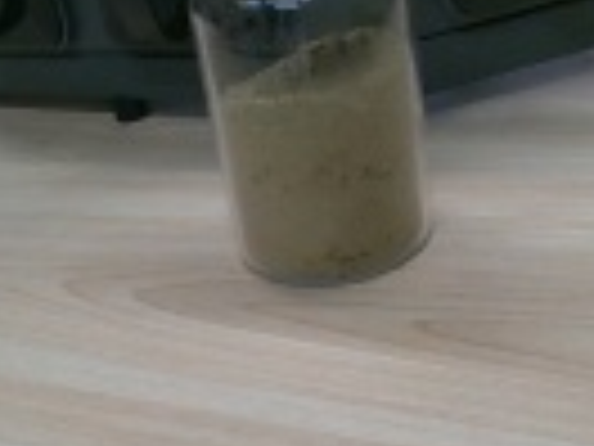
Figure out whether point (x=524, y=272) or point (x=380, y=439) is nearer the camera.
point (x=380, y=439)
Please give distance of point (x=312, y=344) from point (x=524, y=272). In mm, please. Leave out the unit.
54
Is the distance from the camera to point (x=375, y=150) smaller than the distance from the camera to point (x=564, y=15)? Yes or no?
Yes
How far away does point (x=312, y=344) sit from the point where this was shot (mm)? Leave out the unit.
224
